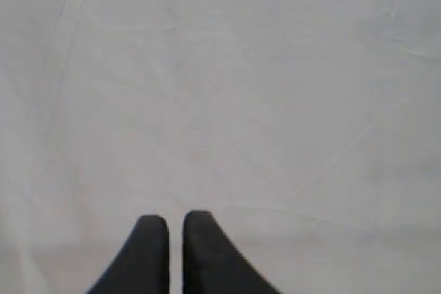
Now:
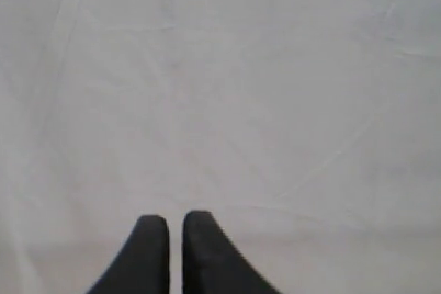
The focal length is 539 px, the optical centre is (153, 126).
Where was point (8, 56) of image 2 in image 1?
[11, 57]
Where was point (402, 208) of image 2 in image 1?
[405, 210]
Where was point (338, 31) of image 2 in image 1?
[341, 32]
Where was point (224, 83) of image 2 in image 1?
[227, 84]
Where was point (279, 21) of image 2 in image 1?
[282, 22]
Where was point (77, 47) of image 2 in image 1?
[80, 48]
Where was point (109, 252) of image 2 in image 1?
[111, 253]
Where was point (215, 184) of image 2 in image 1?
[218, 185]
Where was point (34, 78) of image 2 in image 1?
[37, 79]
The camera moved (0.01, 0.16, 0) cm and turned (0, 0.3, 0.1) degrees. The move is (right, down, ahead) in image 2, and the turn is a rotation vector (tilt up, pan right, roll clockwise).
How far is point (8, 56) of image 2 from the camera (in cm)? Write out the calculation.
In image 1: (11, 57)
Lens distortion: small
Corrected for the turn = (11, 57) rotated by (0, -0.3, -0.1) degrees = (8, 57)
Disparity in y = 57 − 56 = 1 px, too small to triangulate
Depth by eye ≈ 79.9 cm
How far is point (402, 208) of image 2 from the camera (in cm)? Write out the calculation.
In image 1: (405, 210)
Lens distortion: small
Corrected for the turn = (405, 210) rotated by (0, -0.3, -0.1) degrees = (402, 209)
Disparity in y = 209 − 208 = 1 px, too small to triangulate
Depth by eye ≈ 76.3 cm
